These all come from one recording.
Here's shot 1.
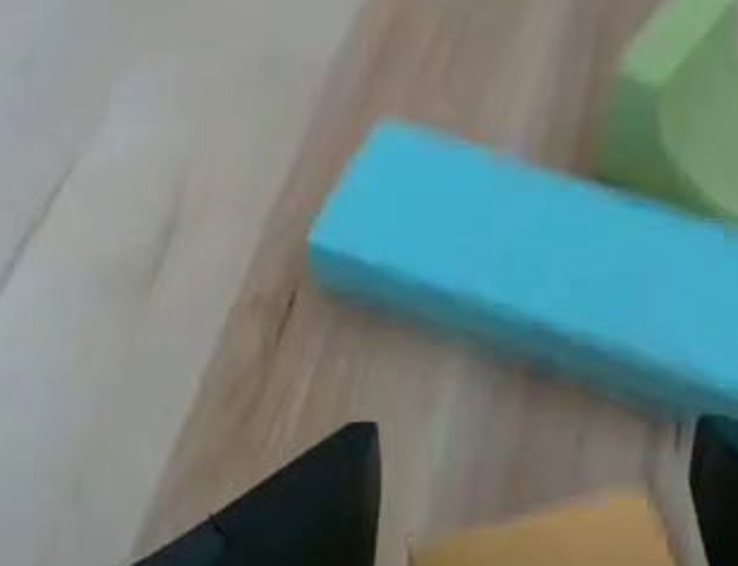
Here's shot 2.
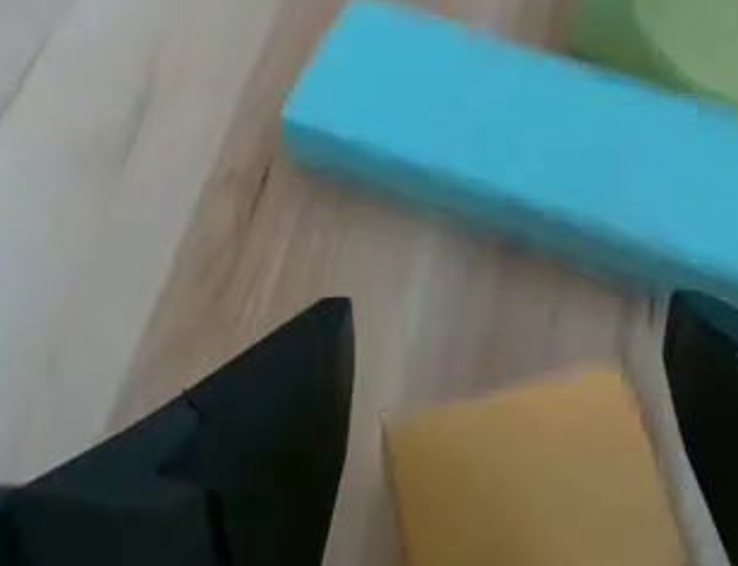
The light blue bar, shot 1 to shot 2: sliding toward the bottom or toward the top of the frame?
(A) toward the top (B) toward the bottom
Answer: (A)
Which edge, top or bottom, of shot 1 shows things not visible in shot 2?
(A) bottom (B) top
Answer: (B)
